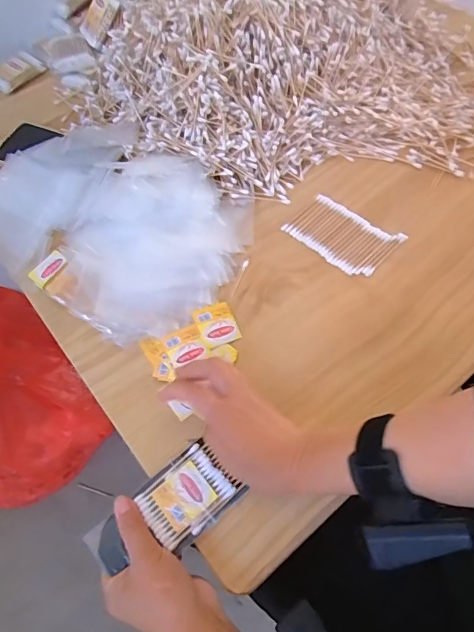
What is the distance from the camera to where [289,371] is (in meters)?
0.417

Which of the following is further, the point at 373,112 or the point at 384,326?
the point at 373,112

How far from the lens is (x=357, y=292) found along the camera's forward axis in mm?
455

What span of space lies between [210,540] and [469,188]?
0.484 metres

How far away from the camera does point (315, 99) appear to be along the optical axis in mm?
549

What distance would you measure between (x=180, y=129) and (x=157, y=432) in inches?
14.44

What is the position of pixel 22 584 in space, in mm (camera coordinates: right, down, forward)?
(-395, 494, 768)

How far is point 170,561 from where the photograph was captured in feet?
1.063

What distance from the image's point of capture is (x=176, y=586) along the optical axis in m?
0.306

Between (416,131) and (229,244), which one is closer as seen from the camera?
(229,244)

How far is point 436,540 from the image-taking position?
28.1 centimetres

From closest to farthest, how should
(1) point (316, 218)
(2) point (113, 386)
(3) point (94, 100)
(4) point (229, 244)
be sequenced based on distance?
(2) point (113, 386) → (4) point (229, 244) → (1) point (316, 218) → (3) point (94, 100)

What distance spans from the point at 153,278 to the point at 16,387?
439mm

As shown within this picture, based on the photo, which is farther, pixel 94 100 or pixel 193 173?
pixel 94 100

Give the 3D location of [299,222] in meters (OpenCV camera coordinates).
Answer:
(0.073, -0.110, 0.503)

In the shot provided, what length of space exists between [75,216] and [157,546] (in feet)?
1.194

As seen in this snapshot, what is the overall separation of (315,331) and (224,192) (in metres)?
0.207

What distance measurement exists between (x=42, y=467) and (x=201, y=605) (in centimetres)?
63.1

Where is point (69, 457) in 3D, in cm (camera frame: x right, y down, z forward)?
(-33.4, 28.1, 83.5)

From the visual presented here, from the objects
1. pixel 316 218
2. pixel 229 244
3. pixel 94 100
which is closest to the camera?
pixel 229 244

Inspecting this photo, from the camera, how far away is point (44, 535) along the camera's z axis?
0.814 metres

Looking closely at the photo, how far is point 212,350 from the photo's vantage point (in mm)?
421

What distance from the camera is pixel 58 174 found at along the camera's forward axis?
0.509 m
